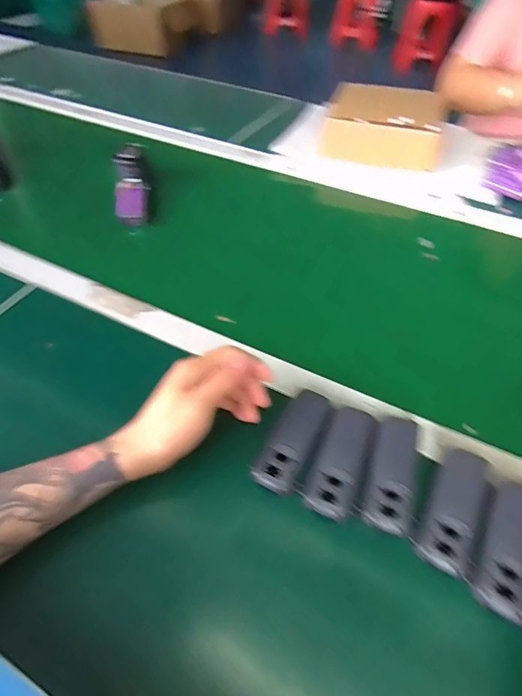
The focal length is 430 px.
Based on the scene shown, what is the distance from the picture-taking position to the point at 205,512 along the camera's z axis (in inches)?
32.95

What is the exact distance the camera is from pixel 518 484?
1.220 feet

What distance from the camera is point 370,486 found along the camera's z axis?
0.372 metres

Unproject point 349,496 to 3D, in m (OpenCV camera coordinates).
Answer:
(0.077, 0.128, 0.368)

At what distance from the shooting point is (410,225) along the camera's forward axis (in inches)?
34.24

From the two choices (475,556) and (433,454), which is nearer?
(475,556)

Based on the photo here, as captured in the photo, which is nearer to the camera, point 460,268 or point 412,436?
point 412,436

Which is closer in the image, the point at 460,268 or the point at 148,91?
the point at 460,268

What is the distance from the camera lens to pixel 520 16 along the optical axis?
0.871 metres

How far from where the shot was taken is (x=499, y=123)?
3.353ft

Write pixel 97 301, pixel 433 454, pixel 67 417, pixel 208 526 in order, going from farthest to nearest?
pixel 208 526
pixel 67 417
pixel 97 301
pixel 433 454

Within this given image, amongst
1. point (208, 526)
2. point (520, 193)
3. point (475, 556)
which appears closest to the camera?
point (475, 556)

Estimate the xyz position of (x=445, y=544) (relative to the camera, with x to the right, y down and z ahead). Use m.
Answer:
(0.149, 0.158, 0.344)

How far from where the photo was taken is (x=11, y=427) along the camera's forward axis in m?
0.573

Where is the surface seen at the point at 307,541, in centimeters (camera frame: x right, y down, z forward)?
(9.6, 39.7, 87.2)

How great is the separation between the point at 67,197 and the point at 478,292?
3.692ft

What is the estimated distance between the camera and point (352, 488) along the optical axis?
371mm

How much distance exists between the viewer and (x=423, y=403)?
3.189 ft

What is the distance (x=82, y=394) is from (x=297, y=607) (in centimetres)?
60.6

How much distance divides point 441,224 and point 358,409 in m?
0.626

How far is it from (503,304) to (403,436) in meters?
0.651

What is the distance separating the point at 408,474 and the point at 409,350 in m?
0.619

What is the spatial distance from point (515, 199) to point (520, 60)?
0.453 metres
